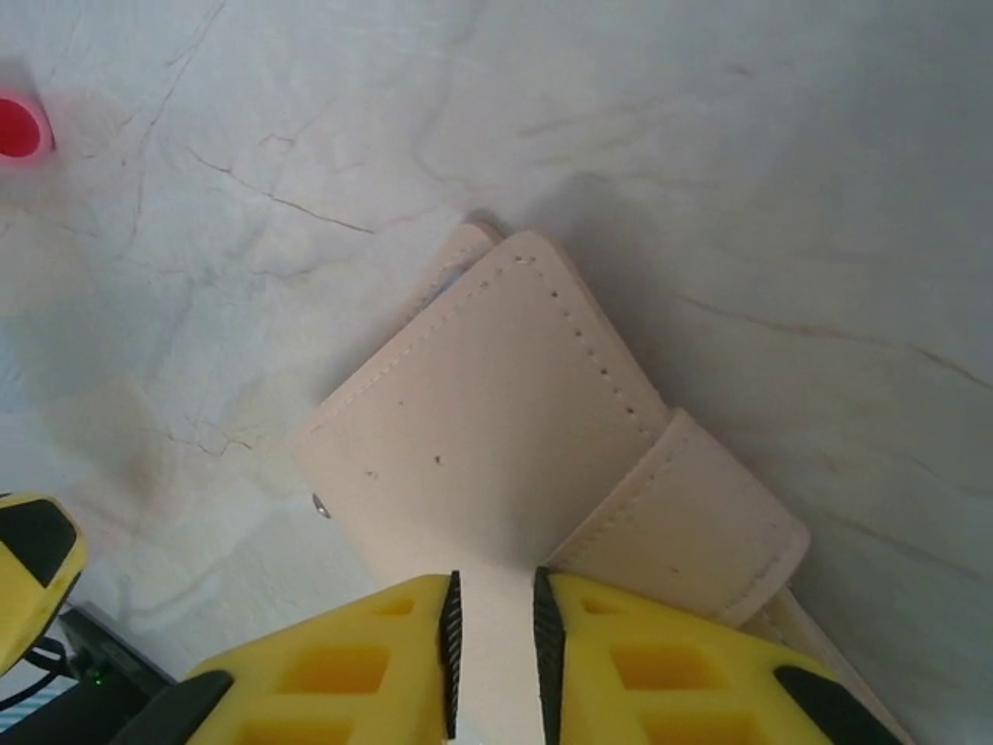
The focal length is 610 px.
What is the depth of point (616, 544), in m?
0.083
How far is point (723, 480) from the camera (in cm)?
7.4
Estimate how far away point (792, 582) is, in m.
0.085
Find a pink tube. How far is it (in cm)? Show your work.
Location: (25, 131)
Edge pixels: (26, 95), (26, 166)
Apparent size = 166 - 95 = 71 px
Physical size ≈ 2.0 cm
Depth = focal length · physical size / apparent size = 610 · 2.0 / 71 = 17.2 cm
